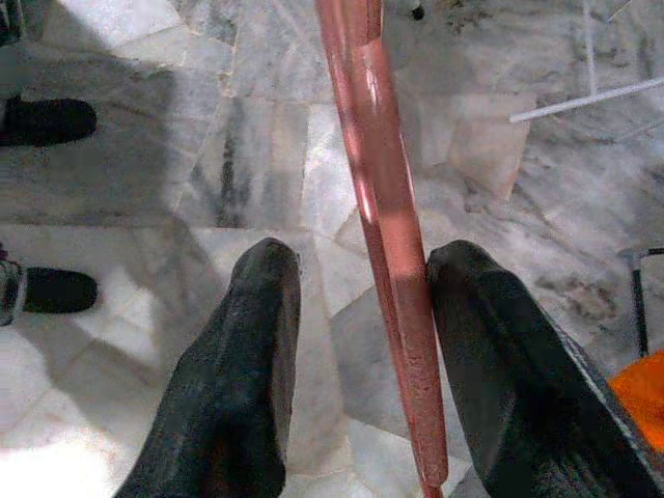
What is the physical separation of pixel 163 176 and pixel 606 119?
112.0cm

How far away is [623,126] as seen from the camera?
1.133 meters

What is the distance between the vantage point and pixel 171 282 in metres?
0.747

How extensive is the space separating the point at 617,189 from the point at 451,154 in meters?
0.510

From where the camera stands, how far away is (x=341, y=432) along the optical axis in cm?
82.0

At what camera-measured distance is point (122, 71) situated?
75.5cm

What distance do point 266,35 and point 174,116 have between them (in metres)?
0.253

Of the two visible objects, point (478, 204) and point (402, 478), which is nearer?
point (402, 478)

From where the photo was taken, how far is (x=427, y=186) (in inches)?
36.43

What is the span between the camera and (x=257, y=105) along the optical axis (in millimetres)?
822

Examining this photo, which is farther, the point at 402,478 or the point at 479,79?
the point at 479,79

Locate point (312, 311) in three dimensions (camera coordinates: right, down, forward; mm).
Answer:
(-37, 130, 817)

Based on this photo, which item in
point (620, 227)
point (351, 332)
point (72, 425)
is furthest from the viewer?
point (620, 227)

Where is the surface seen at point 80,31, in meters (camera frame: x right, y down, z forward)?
(-0.447, -0.380, 0.743)

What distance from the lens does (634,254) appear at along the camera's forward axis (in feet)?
3.463

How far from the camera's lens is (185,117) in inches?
30.64

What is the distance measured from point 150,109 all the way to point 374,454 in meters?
0.785

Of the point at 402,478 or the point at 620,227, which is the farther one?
the point at 620,227

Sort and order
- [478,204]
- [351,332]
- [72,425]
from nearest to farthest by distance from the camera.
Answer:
[72,425] → [351,332] → [478,204]

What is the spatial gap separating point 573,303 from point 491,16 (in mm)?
730

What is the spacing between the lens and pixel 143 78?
2.505 feet

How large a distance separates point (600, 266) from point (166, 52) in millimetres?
1104

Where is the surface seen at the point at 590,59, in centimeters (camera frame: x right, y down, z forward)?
(68.5, -49.0, 110.2)
